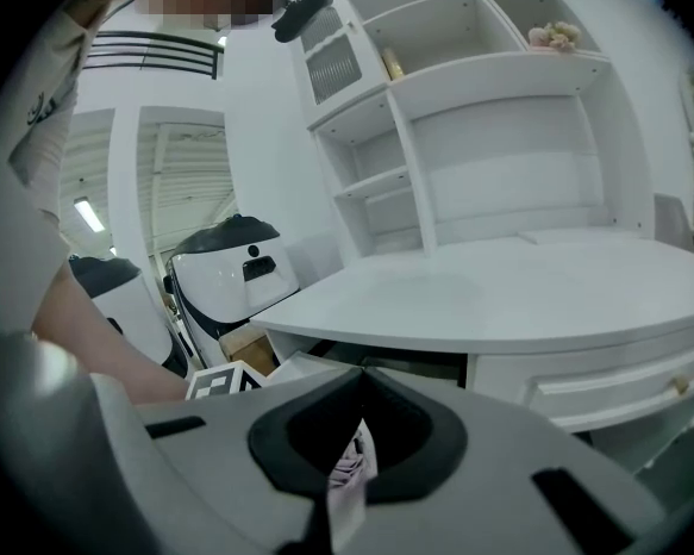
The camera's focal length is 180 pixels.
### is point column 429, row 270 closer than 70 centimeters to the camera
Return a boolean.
True

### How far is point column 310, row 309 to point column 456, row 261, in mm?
The distance separating point column 310, row 309 and point column 456, row 261 is roughly 327 millimeters.

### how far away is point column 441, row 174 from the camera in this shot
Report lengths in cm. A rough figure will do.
In this image, the depth of point column 441, row 174 is roughly 55 centimeters.

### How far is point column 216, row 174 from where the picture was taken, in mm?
The distance between the lens and point column 216, row 174 is 2503 millimeters.

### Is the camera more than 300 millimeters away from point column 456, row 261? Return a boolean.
True

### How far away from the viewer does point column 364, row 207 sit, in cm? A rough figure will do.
From the lens, point column 364, row 207 is about 72 centimeters away.

